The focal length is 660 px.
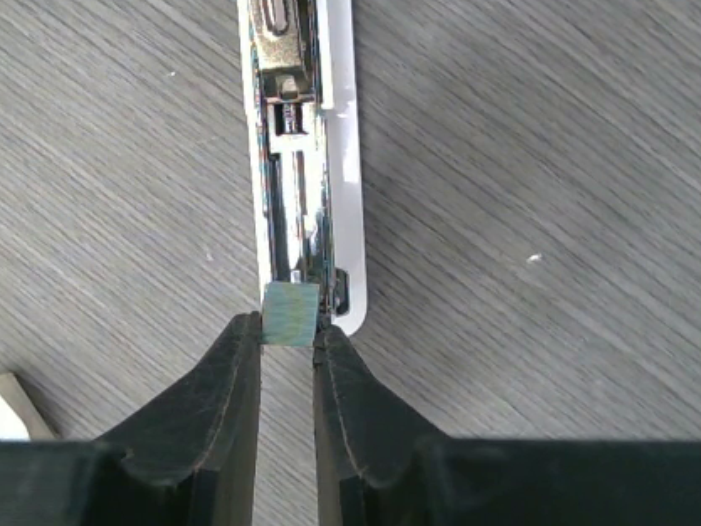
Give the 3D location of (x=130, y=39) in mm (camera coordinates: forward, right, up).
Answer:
(182, -63, 64)

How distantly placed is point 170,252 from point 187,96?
0.150ft

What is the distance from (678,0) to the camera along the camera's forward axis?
17.0 centimetres

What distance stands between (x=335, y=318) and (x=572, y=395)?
0.070 metres

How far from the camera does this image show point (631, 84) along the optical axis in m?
0.174

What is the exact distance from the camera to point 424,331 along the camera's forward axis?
0.189 m

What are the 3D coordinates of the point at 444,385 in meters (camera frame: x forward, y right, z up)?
(0.192, 0.027, -0.035)

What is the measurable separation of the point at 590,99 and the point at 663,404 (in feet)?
0.280

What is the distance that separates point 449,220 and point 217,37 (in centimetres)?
8.2

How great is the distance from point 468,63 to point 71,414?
0.159 meters

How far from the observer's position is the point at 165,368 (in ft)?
0.650

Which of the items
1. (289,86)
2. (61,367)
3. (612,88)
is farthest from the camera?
(61,367)

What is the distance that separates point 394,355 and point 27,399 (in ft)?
0.381

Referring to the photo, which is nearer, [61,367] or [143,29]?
[143,29]

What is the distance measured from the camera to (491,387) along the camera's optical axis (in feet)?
0.625

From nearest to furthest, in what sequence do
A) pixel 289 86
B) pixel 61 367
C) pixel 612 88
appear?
1. pixel 289 86
2. pixel 612 88
3. pixel 61 367

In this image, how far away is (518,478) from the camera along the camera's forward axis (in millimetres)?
34

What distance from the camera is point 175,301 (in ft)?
0.637

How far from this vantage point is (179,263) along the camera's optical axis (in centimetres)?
19.2

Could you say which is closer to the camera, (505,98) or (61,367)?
(505,98)

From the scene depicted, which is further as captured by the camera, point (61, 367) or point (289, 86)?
point (61, 367)

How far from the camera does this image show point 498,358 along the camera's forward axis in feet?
0.620

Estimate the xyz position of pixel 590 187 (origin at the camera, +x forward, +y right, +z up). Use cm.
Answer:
(17.9, 6.3, 2.0)
